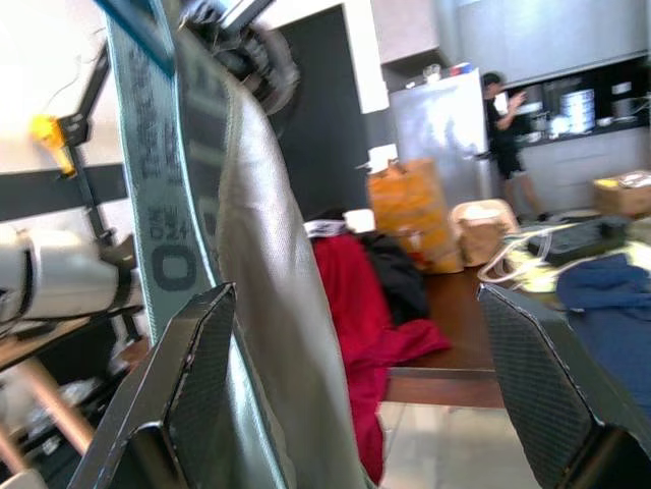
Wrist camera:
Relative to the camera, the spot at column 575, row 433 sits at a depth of 6.8 cm.
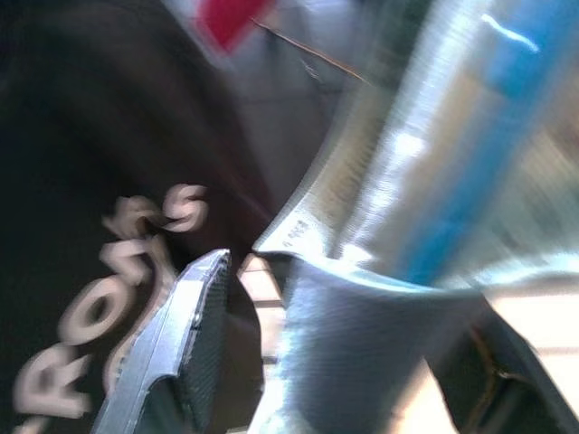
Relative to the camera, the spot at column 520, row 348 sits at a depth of 7.1 cm.
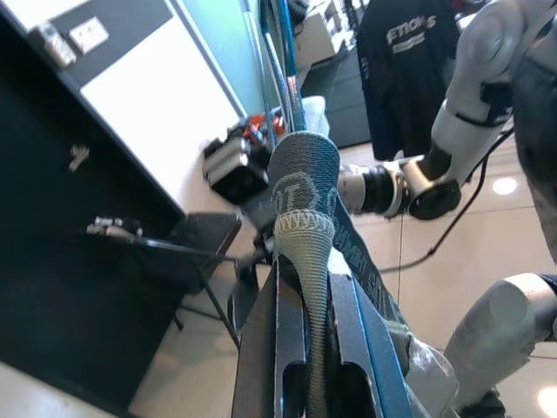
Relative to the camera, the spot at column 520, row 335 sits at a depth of 42.3 cm.
